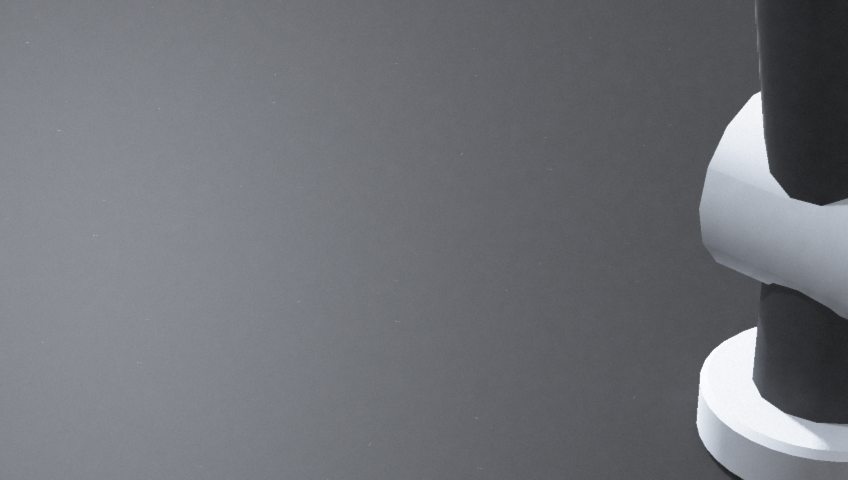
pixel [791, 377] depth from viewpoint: 111.6 cm
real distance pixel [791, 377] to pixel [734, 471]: 6.2 cm
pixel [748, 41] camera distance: 163.6 cm
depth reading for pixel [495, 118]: 151.7 cm
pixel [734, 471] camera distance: 113.2 cm
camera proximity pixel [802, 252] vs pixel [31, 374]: Pixel [802, 252]
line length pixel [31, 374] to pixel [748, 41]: 68.1 cm
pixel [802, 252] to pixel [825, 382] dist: 8.6 cm
